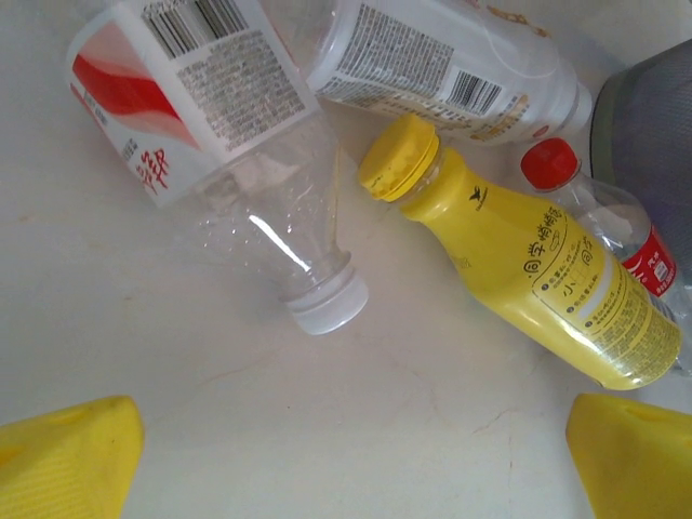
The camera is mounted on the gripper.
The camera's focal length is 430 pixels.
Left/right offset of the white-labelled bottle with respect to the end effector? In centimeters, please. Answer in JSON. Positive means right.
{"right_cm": 4.5}
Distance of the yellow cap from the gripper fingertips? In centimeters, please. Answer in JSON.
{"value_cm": 12.7}
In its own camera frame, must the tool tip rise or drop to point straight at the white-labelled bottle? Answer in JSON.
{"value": "up"}
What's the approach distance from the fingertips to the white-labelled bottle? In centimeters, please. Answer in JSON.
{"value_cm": 13.4}
